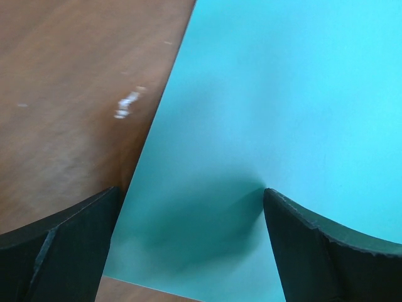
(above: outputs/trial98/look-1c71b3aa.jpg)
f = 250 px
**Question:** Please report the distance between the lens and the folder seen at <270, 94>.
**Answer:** 0.147 meters

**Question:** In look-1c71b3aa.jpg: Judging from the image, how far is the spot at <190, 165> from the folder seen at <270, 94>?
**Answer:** 0.064 meters

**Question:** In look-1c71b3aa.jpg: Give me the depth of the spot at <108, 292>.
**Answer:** 0.163 meters

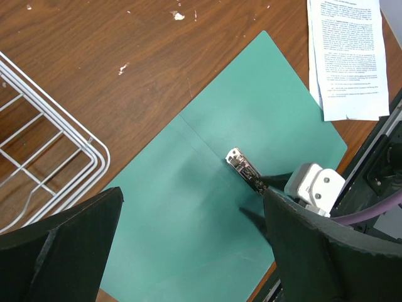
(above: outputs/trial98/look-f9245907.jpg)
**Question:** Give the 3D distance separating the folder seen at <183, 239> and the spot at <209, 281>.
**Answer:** 0.086 meters

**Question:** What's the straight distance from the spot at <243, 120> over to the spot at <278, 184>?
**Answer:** 0.123 meters

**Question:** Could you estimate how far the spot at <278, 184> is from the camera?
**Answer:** 0.389 meters

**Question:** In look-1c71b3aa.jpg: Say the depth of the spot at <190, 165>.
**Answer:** 0.146 meters

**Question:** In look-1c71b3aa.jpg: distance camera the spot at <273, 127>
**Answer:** 0.149 meters

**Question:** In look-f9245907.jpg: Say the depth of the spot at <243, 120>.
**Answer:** 0.426 meters

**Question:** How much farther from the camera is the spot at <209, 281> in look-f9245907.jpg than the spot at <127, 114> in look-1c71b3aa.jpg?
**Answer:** 0.251 meters

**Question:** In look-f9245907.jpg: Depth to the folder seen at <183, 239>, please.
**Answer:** 0.379 meters

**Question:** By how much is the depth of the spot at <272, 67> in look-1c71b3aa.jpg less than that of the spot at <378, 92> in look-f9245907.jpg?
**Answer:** 0.423 meters

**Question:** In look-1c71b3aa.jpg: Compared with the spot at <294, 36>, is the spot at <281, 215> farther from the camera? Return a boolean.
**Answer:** false

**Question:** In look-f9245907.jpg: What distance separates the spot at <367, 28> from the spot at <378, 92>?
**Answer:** 0.149 meters

